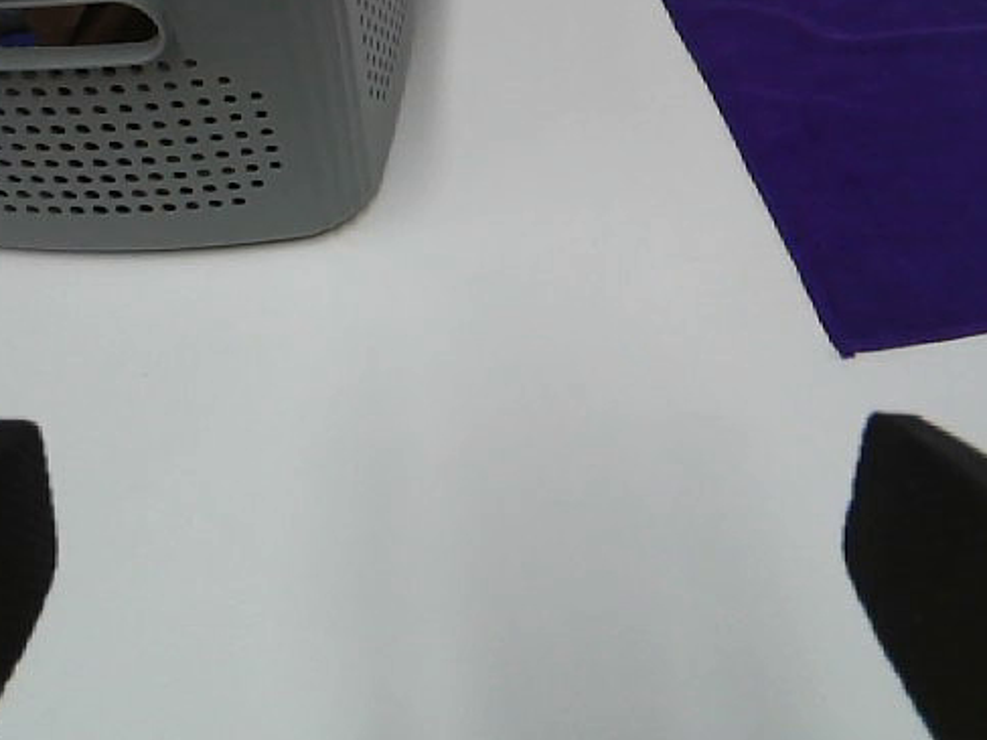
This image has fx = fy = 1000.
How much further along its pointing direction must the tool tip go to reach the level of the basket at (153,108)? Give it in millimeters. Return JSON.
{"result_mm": 286}
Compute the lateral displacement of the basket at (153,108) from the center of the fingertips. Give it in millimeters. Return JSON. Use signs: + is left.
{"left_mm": 114}
